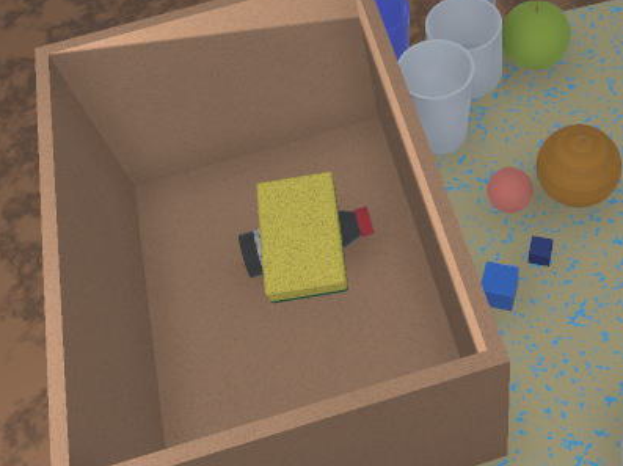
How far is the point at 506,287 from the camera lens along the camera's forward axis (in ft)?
2.56

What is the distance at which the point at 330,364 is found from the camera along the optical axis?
808 mm

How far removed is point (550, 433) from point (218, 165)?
44.5 cm

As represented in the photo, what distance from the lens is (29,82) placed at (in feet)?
7.04

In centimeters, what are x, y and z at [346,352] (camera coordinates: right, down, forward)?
(3.3, 11.1, 81.1)

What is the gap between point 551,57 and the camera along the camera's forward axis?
89.5cm

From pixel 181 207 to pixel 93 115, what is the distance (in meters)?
0.14

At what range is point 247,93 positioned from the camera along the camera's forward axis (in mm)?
863

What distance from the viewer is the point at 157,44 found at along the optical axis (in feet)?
2.57

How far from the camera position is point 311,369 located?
810 millimetres

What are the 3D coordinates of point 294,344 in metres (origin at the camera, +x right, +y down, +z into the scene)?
(-0.015, 0.105, 0.825)

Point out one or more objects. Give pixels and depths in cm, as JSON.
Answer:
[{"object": "cup", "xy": [435, 79], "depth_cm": 88.3}, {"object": "ball", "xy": [510, 190], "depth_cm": 81.8}, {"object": "sponge", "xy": [300, 237], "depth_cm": 79.8}]

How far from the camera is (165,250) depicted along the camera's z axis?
0.90m
